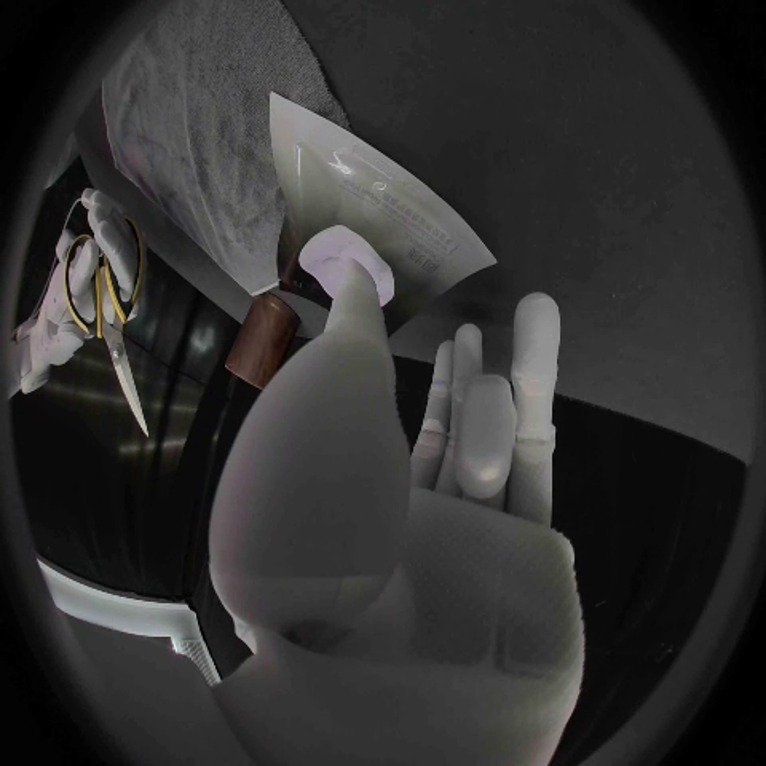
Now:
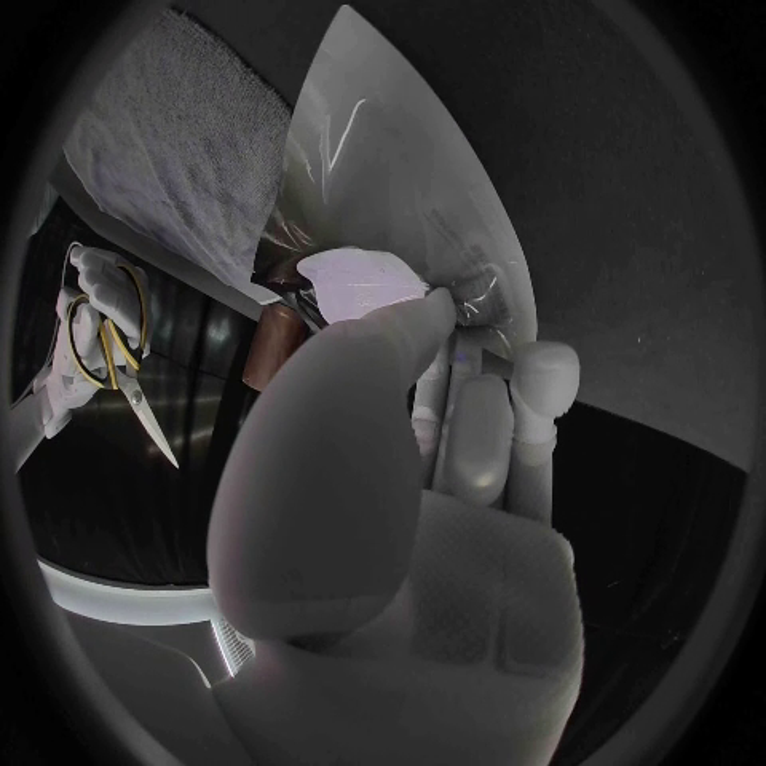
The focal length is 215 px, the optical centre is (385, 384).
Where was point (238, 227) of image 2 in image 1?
[250, 191]
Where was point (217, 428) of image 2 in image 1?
[190, 439]
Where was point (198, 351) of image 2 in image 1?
[181, 352]
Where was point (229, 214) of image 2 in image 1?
[245, 174]
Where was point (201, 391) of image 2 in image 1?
[178, 400]
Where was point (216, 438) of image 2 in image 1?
[187, 449]
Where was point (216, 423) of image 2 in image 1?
[189, 435]
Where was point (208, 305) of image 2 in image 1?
[194, 309]
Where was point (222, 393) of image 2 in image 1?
[198, 404]
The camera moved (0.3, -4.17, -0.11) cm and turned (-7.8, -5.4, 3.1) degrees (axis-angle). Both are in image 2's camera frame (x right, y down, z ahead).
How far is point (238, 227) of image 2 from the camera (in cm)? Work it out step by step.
Same point in image 1: (250, 191)
Lens distortion: too large to triangulate
Depth by eye ≈ 11.4 cm
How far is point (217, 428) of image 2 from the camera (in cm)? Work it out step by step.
Same point in image 1: (190, 439)
Lens distortion: too large to triangulate
Depth by eye ≈ 105.1 cm
